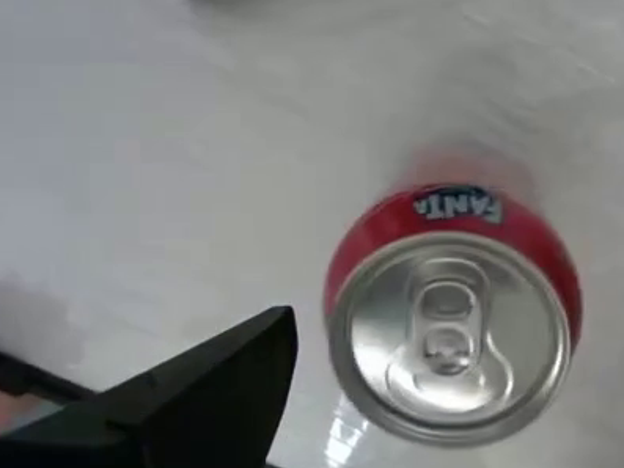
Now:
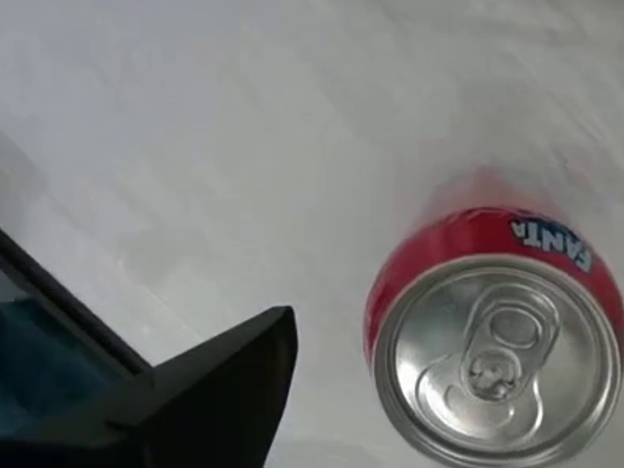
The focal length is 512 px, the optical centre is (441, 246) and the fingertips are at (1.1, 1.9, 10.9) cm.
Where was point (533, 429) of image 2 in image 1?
[507, 387]
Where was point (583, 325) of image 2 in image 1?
[513, 276]
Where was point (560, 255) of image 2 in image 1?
[466, 216]
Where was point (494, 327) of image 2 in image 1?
[430, 306]
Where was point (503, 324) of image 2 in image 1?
[438, 300]
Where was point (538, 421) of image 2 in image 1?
[509, 379]
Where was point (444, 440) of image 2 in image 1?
[431, 423]
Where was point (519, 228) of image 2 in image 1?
[421, 205]
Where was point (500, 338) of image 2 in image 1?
[439, 314]
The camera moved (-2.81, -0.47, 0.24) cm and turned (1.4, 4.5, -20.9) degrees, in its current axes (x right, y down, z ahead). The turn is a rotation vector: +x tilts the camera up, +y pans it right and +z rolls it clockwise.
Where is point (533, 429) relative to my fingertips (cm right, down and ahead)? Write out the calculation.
Same point in image 1: (507, 387)
Lens distortion: small
With the camera's turn undone = (507, 387) rotated by (-1.4, -4.5, 20.9) degrees = (411, 407)
Parallax in x = 411 − 533 = -122 px
Pixels from centre = 411 − 441 = -30 px
Depth = (focal length × move right − pixels from centre × move ahead) / parallax = (512 × (-2.81) − (-30) × 0.24) / (-122) = (-1438.72 − (-7.2)) / (-122) = -1431.52 / (-122) = 11.7 cm
Right of the camera = (x − centre x) × depth / focal length = (533 − 441) × 11.7 / 512 = 2.1 cm
Down from the camera = (y − centre y) × depth / focal length = (429 − 246) × 11.7 / 512 = 4.2 cm
From the fingertips = (right, down, depth) − fingertips = (2.1, 4.2, 11.7) − (1.1, 1.9, 10.9) = (1.0, 2.3, 0.8) cm
Is that point where the fingertips would close? no
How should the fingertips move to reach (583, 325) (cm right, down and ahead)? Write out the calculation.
Same point in image 1: (513, 276)
Lens distortion: small
With the camera's turn undone = (513, 276) rotated by (-1.4, -4.5, 20.9) degrees = (456, 304)
Parallax in x = 456 − 583 = -127 px
Pixels from centre = 456 − 441 = 15 px
Depth = (focal length × move right − pixels from centre × move ahead) / parallax = (512 × (-2.81) − 15 × 0.24) / (-127) = (-1438.72 − 3.6) / (-127) = -1442.32 / (-127) = 11.4 cm
Right of the camera = (x − centre x) × depth / focal length = (583 − 441) × 11.4 / 512 = 3.2 cm
Down from the camera = (y − centre y) × depth / focal length = (325 − 246) × 11.4 / 512 = 1.8 cm
From the fingertips = (right, down, depth) − fingertips = (3.2, 1.8, 11.4) − (1.1, 1.9, 10.9) = (2.1, -0.1, 0.5) cm
Is that point where the fingertips would close? maybe
